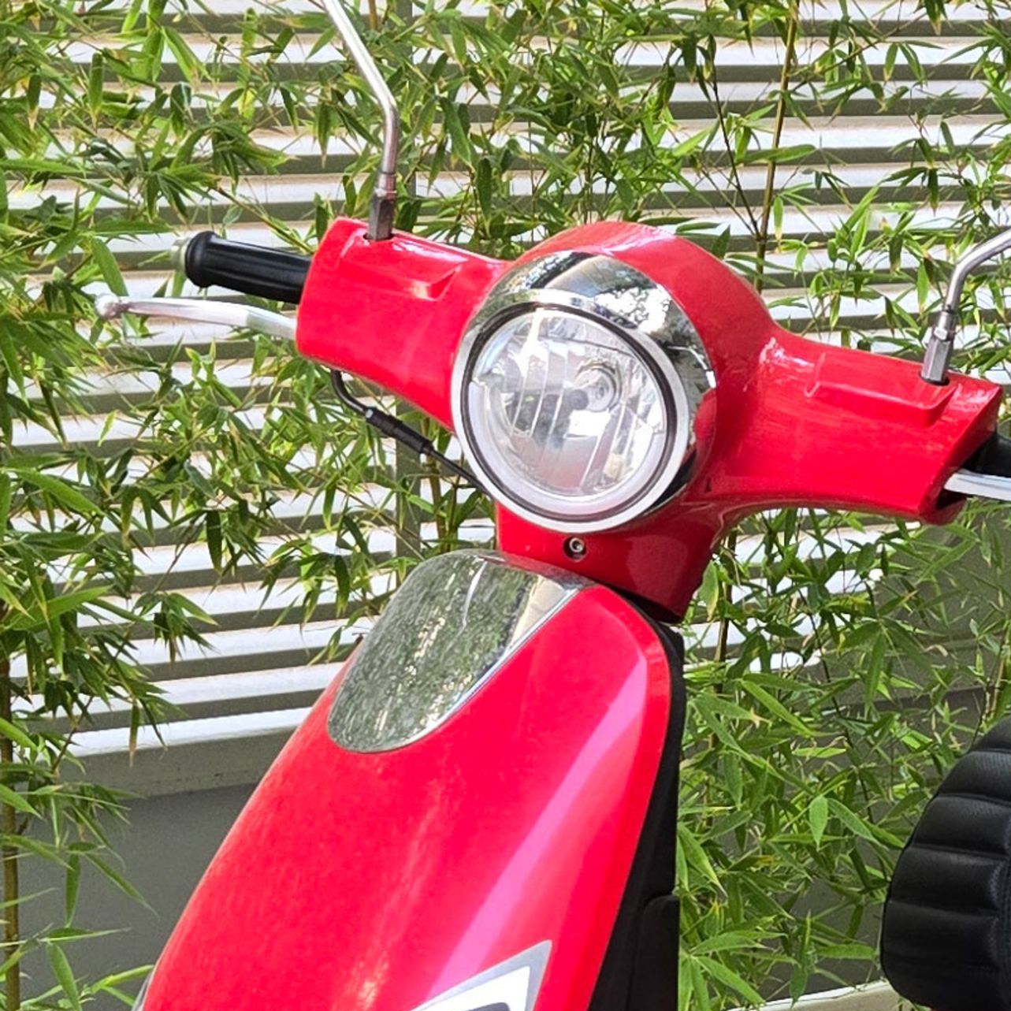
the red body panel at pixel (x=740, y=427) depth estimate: 181.1 cm.
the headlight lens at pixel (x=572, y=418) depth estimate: 175.3 cm.
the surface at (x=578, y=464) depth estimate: 176.8 cm.
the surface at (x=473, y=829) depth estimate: 174.1 cm.
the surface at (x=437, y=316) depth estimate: 187.1 cm.
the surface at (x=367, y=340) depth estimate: 189.7 cm.
